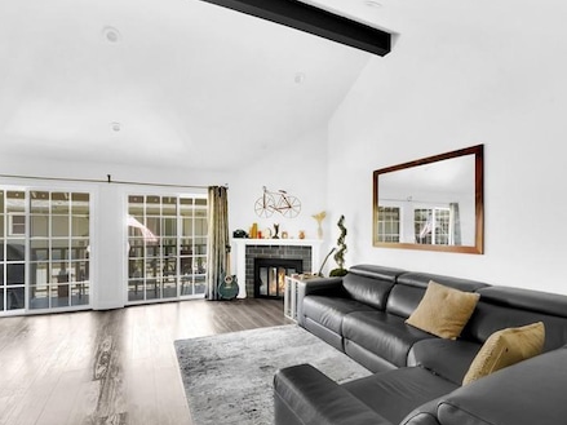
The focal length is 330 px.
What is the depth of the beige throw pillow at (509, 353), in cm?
137.4
